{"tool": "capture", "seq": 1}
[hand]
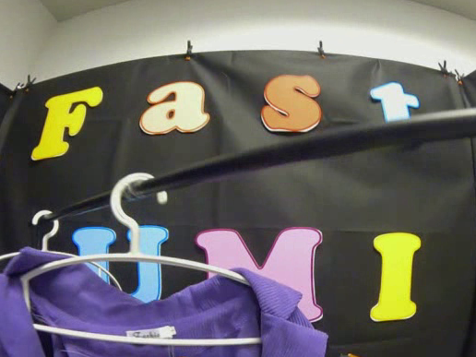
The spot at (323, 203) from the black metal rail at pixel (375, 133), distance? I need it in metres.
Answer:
0.681 m.
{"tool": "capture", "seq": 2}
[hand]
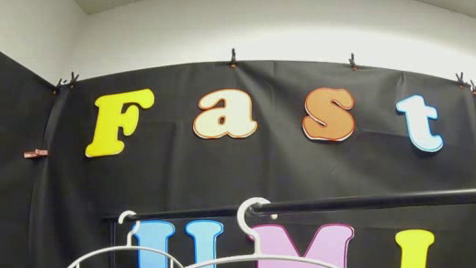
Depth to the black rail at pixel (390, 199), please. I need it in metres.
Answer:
0.300 m.
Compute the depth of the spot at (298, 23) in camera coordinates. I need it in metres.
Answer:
1.582 m.
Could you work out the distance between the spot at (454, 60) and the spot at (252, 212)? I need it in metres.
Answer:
1.733 m.
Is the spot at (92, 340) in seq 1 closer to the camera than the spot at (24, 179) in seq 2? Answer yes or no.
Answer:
Yes.
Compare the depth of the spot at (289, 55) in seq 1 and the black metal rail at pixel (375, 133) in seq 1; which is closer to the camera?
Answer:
The black metal rail at pixel (375, 133) in seq 1.
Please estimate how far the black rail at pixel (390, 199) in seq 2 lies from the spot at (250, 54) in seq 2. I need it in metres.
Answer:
1.168 m.
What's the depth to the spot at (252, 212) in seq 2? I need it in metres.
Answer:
0.411 m.
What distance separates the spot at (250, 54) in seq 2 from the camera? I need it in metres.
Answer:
1.345 m.
